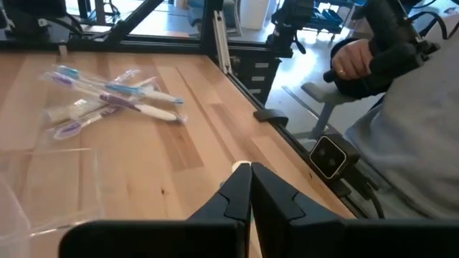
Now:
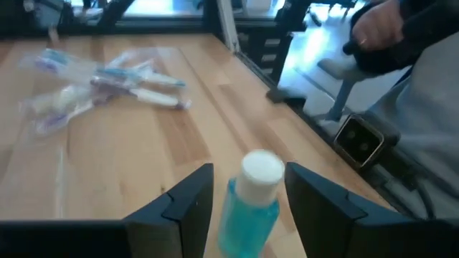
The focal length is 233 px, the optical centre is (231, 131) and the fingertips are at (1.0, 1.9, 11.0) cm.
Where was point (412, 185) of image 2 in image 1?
[368, 196]
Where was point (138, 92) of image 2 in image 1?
[141, 108]
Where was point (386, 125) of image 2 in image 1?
[352, 144]
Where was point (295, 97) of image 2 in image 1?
[278, 118]
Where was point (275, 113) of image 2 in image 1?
[260, 131]
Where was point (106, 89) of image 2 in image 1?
[113, 104]
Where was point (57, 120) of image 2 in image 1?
[71, 129]
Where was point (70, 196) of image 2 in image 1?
[86, 194]
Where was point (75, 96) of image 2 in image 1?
[87, 108]
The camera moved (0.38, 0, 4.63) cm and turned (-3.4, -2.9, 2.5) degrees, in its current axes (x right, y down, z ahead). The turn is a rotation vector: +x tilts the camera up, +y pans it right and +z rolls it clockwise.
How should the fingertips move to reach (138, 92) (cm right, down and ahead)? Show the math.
Match in image 1: (141, 108)
Lens distortion: small
Corrected for the turn = (141, 108) rotated by (3.4, 2.9, -2.5) degrees = (153, 98)
Disparity in x = 153 - 138 = 15 px
Pixels from centre = 153 - 231 = -78 px
Depth = (focal length · move right - pixels from centre · move ahead) / disparity = (233 · 0.38 - (-78) · 4.63) / 15 = (88.54 - (-361.14)) / 15 = 449.68 / 15 = 30.0 cm
Right of the camera = (x - centre x) · depth / focal length = (138 - 231) · 30.0 / 233 = -12.0 cm
Down from the camera = (y - centre y) · depth / focal length = (92 - 131) · 30.0 / 233 = -5.0 cm
From the fingertips = (right, down, depth) - fingertips = (-12.0, -5.0, 30.0) - (1.0, 1.9, 11.0) = (-13.0, -6.9, 19.0) cm
Between the fingers? no
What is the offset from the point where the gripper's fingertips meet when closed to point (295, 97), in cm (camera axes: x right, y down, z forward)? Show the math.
Match in image 1: (278, 118)
Lens distortion: small
Corrected for the turn = (278, 118) rotated by (3.4, 2.9, -2.5) degrees = (290, 101)
Disparity in x = 290 - 295 = -5 px, too small to triangulate
Depth ≈ 34.8 cm
Right of the camera ≈ 9.7 cm
Down from the camera ≈ -5.0 cm
From the fingertips = (right, down, depth) - fingertips = (9.7, -5.0, 34.8) - (1.0, 1.9, 11.0) = (8.7, -6.9, 23.8) cm
Between the fingers? no
